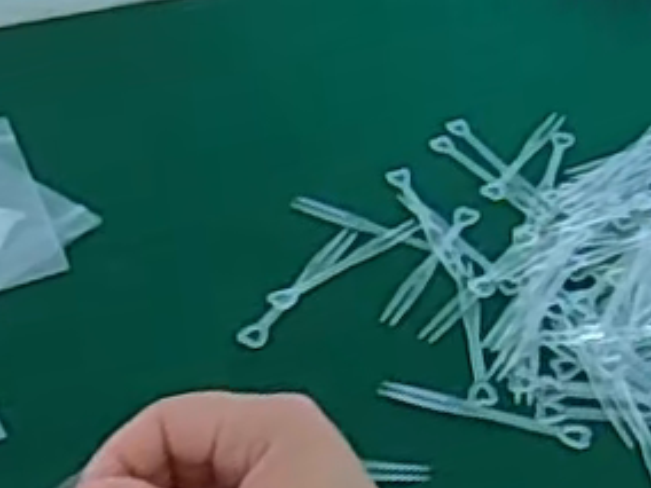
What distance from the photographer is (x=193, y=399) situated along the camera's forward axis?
1.313 feet

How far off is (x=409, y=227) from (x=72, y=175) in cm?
16.2

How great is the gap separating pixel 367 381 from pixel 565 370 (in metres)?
0.082

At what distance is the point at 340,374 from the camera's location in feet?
1.765

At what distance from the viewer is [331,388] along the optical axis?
1.749 feet

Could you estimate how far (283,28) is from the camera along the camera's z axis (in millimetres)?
736

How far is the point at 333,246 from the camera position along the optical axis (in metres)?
0.596

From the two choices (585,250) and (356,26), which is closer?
(585,250)

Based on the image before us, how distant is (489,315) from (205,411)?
197mm

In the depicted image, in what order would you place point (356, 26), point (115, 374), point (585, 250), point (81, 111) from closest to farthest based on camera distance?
point (115, 374)
point (585, 250)
point (81, 111)
point (356, 26)

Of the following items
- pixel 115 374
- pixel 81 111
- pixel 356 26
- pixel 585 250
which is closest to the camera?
pixel 115 374

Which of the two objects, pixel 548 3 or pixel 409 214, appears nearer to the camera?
pixel 409 214

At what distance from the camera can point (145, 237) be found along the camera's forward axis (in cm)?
59.3

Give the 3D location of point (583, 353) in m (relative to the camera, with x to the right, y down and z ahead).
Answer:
(0.108, 0.046, 0.541)

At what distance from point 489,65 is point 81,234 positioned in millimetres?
244

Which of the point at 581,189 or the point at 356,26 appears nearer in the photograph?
the point at 581,189

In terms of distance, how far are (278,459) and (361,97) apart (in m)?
0.329

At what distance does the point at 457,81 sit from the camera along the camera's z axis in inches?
27.33

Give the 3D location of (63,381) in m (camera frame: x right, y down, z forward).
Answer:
(-0.103, 0.054, 0.530)

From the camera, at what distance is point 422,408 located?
523 mm

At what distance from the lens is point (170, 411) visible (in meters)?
0.400

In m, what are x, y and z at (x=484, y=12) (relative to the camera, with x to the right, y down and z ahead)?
(0.092, -0.134, 0.744)

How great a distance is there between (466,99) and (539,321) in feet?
0.548
